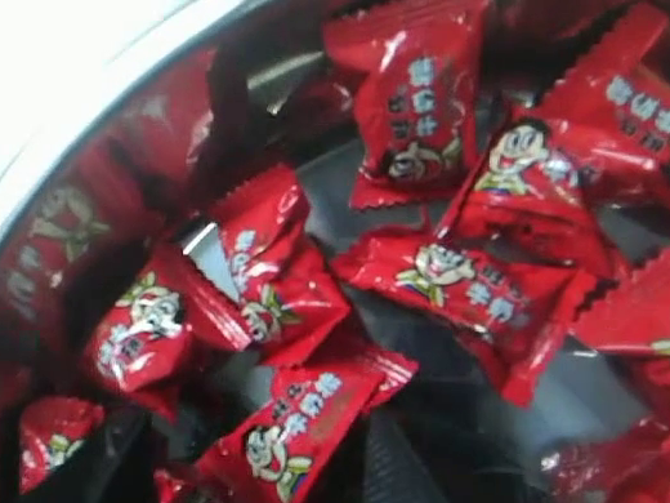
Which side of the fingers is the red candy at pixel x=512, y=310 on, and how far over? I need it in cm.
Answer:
right: 4.5
